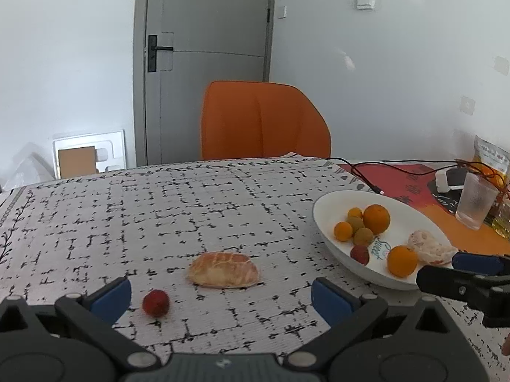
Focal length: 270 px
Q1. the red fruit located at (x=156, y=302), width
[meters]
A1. Close to 0.023m.

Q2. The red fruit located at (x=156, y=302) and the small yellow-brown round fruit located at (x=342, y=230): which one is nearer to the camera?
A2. The red fruit is nearer.

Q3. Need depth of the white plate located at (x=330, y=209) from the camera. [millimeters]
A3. Its depth is about 355mm.

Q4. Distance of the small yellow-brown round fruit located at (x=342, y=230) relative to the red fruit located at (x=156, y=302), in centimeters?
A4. Approximately 23.6cm.

